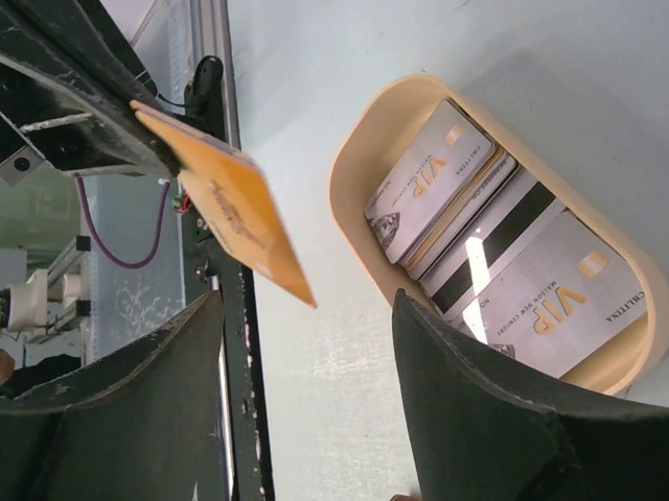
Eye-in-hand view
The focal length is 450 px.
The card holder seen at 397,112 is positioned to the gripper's right.
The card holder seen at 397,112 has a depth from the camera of 27.3 cm.
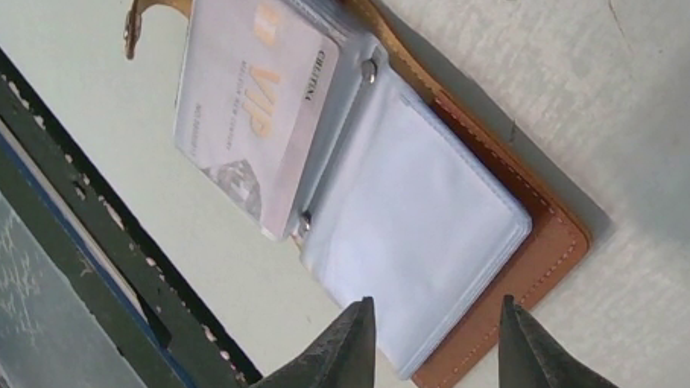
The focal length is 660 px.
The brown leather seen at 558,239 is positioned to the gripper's right.
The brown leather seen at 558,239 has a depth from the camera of 17.0 cm.
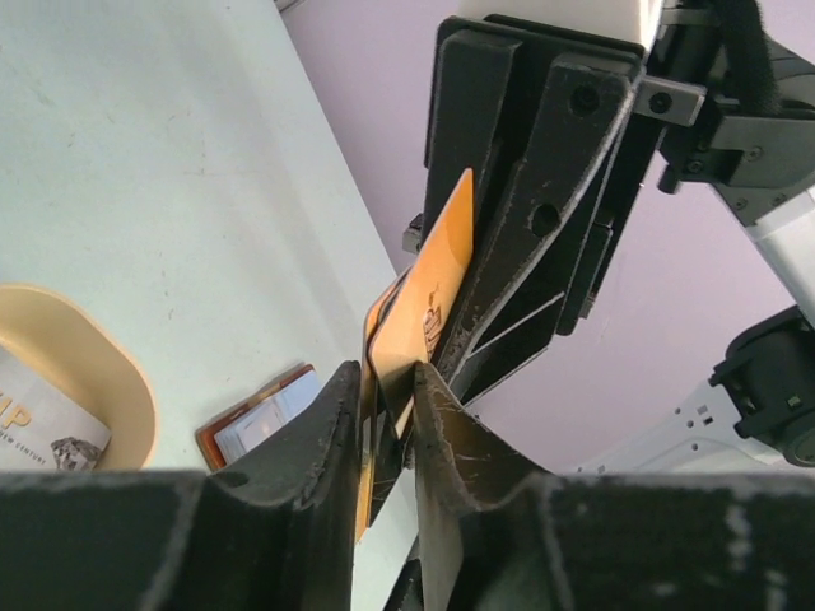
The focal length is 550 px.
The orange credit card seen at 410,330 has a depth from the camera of 13.7 cm.
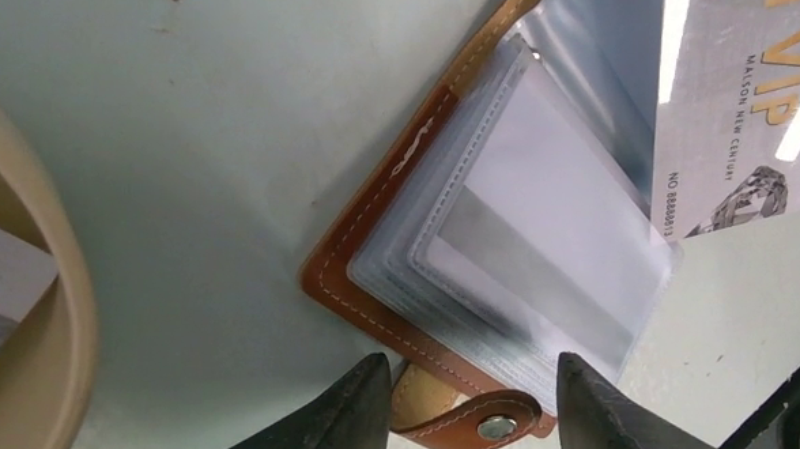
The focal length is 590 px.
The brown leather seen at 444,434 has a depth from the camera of 14.4 cm.
